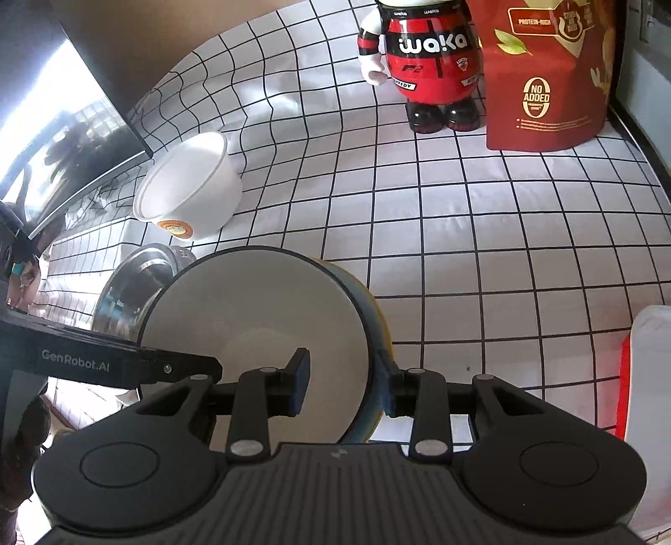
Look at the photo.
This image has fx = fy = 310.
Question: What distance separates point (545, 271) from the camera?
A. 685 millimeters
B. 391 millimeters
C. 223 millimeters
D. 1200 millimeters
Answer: C. 223 millimeters

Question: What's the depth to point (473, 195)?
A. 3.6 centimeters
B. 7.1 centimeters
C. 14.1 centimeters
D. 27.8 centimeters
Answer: D. 27.8 centimeters

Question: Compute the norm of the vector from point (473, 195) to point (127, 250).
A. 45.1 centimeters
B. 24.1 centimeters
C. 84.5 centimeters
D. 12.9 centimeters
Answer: A. 45.1 centimeters

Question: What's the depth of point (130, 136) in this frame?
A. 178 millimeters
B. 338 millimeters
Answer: B. 338 millimeters

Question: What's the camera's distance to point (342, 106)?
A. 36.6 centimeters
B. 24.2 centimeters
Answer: A. 36.6 centimeters

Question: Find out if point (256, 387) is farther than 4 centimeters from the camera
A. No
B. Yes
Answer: B. Yes

